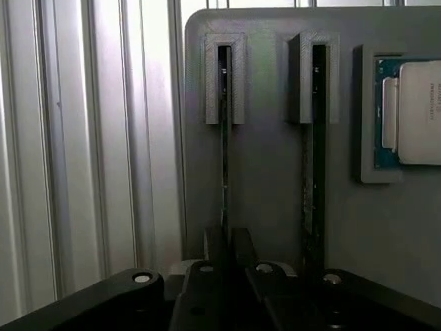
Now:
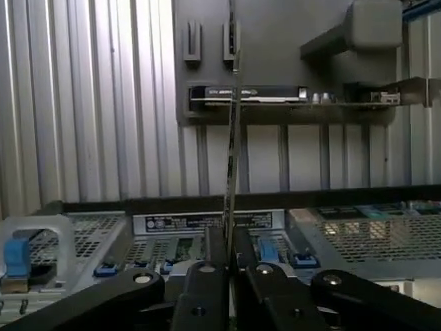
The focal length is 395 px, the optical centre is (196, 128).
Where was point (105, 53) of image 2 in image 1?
hidden
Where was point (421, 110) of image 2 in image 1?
out of view
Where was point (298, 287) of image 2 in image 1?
on the gripper
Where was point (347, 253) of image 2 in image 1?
out of view
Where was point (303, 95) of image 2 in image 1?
out of view
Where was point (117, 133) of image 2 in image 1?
out of view
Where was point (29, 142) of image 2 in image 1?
out of view
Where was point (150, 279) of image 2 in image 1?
on the gripper
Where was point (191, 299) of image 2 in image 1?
on the gripper
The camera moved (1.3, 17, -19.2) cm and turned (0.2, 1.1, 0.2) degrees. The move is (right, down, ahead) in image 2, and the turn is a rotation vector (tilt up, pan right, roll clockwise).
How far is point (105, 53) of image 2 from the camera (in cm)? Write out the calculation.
Match in image 1: hidden, so can't triangulate
Estimated depth ≈ 37.9 cm
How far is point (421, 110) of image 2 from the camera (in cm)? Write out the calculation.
Match in image 1: out of view, so can't triangulate
Estimated depth ≈ 37.7 cm
